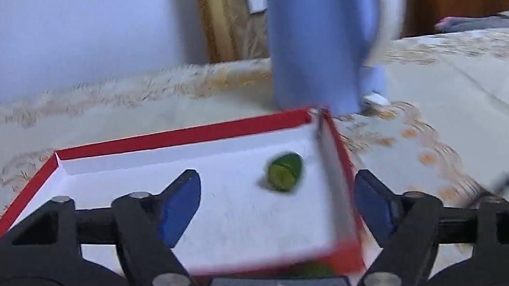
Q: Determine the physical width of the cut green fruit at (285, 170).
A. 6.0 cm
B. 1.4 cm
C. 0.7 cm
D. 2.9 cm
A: D
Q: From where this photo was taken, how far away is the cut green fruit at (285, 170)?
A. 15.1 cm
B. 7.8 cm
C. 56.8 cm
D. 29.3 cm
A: D
